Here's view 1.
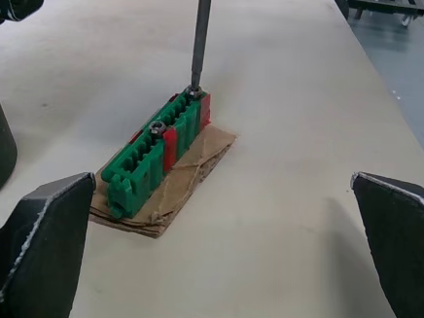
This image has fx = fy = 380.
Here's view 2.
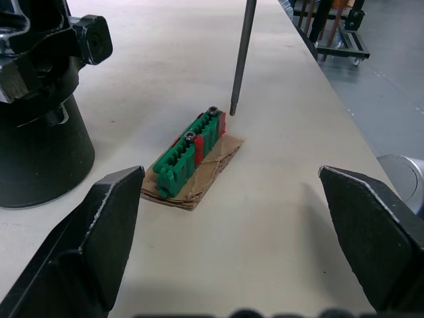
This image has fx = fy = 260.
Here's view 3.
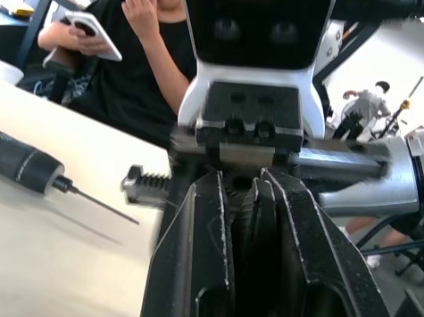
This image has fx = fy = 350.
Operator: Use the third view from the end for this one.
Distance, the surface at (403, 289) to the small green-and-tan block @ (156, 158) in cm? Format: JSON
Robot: {"answer_cm": 6.4}
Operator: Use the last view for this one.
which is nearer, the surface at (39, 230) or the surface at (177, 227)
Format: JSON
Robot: {"answer": "surface at (177, 227)"}
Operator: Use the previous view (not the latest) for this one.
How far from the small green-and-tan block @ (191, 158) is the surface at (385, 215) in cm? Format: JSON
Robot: {"answer_cm": 6.7}
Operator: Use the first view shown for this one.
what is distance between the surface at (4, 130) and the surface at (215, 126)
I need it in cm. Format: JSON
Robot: {"answer_cm": 6.7}
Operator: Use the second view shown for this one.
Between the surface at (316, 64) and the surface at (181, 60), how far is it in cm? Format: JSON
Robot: {"answer_cm": 10.4}
